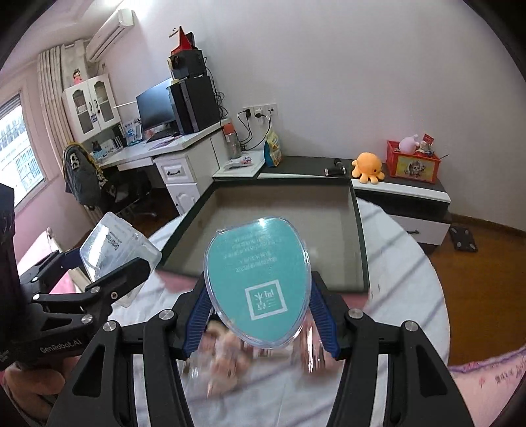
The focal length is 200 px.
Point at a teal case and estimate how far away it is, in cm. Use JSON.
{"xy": [256, 264], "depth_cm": 9.4}
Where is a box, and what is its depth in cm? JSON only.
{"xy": [411, 166], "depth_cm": 88.0}
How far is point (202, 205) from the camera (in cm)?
37.9
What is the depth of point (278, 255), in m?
0.096
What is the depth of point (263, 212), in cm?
39.2
